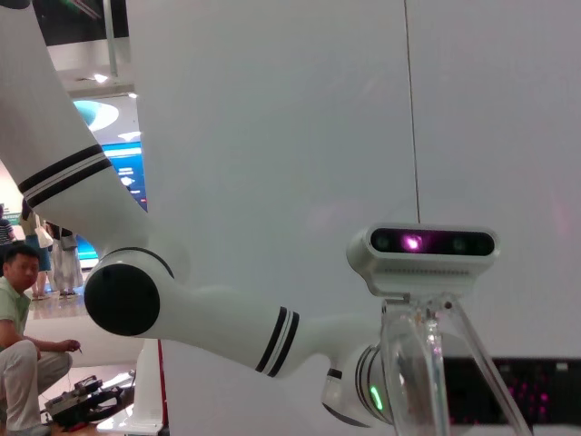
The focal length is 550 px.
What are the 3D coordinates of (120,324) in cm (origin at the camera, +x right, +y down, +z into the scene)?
(-14.0, 8.4, 43.9)

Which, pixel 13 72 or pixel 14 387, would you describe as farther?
pixel 14 387

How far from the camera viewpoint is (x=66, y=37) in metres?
4.740

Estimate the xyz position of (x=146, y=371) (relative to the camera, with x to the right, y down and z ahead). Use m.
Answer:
(-0.638, 0.649, 2.355)

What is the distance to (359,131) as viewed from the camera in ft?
2.555

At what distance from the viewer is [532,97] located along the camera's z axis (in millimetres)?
749

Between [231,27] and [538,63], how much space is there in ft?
1.400

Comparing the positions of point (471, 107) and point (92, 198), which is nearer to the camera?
point (92, 198)

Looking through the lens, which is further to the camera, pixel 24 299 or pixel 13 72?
pixel 24 299

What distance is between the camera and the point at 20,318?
308.8 cm

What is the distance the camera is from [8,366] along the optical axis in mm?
2999

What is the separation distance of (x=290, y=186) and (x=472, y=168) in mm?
256

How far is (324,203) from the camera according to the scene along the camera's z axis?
78.9cm

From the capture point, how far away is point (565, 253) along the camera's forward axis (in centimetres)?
75.8

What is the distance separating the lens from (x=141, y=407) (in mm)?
2345

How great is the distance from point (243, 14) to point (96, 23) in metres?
4.448

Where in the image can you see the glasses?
[413, 381]

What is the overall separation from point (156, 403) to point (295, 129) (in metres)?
1.865
